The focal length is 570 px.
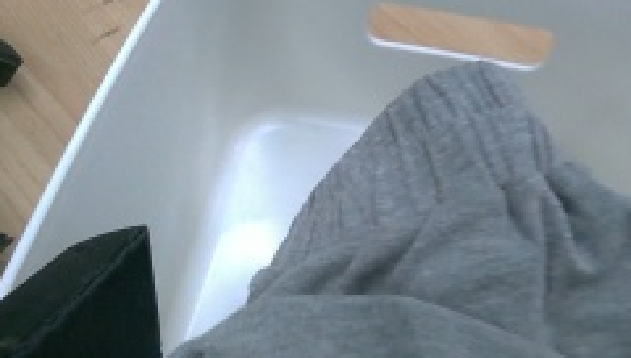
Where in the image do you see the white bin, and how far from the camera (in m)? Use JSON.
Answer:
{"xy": [237, 56], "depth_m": 0.240}

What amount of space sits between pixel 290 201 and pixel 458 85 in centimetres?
9.0

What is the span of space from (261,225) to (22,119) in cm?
12.8

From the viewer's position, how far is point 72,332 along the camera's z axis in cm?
6.8

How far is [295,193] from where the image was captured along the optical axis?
25.9 cm

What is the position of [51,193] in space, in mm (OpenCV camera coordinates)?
(-67, 4, 150)

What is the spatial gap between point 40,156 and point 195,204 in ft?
0.265

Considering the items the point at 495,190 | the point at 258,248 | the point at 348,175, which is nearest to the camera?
the point at 495,190

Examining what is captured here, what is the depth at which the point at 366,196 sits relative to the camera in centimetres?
21.4

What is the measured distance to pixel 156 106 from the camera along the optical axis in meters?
0.197

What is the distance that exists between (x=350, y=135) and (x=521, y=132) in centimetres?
9.1

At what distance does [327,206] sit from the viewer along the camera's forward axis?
219 mm

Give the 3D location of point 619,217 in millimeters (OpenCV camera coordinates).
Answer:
(109, 14, 197)

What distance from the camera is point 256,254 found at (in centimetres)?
24.5

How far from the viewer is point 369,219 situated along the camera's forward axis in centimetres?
20.9

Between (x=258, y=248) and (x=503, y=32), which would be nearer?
(x=258, y=248)

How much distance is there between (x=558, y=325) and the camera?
0.191 m

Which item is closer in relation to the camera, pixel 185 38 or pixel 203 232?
pixel 185 38
